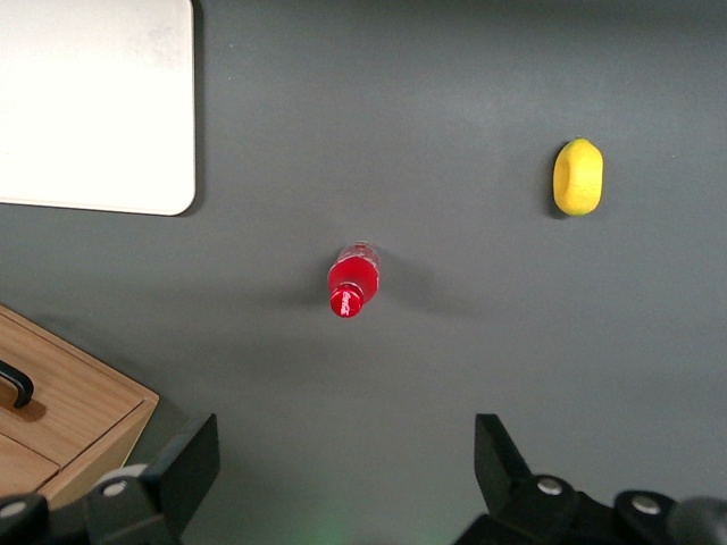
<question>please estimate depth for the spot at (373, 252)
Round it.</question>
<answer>I'd estimate 53cm.</answer>
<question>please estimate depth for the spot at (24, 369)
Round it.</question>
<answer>I'd estimate 52cm.</answer>
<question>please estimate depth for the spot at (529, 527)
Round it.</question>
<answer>I'd estimate 8cm.</answer>
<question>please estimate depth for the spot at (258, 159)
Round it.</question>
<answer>I'd estimate 54cm.</answer>
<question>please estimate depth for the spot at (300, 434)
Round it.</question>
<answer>I'd estimate 62cm.</answer>
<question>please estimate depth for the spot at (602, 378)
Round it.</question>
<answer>I'd estimate 58cm.</answer>
